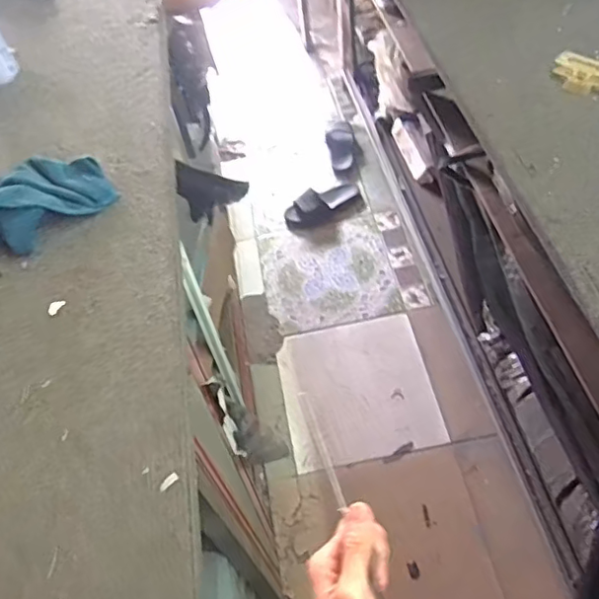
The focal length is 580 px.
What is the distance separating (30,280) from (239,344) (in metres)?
0.981

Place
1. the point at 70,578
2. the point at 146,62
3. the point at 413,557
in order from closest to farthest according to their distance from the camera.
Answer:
1. the point at 70,578
2. the point at 146,62
3. the point at 413,557

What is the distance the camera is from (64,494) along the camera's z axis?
0.456m

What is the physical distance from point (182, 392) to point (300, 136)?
1.815 m

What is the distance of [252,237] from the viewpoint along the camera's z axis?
1944 millimetres

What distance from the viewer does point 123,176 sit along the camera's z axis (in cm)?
64.8

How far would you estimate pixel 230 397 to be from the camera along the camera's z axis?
47.09 inches

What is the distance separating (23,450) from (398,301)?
1.337m

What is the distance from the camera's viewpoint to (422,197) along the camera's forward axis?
5.761ft

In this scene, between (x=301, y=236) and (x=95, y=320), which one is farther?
(x=301, y=236)

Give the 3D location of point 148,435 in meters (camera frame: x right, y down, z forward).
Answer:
(-0.122, 0.109, 0.474)

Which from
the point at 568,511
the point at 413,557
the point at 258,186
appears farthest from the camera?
the point at 258,186

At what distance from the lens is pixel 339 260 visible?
1816 millimetres

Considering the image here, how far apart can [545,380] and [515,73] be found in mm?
732

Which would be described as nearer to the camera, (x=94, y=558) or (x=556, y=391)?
(x=94, y=558)

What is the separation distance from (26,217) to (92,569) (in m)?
0.348

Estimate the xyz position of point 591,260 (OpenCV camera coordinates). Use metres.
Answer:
(0.324, -0.045, 0.639)

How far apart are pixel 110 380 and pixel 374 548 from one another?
0.268m

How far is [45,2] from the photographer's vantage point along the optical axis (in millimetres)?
894

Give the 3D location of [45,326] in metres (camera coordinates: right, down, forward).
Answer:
(-0.239, 0.024, 0.545)

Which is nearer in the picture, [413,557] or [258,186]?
[413,557]

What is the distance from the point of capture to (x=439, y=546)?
1357 mm

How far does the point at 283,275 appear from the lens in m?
1.821
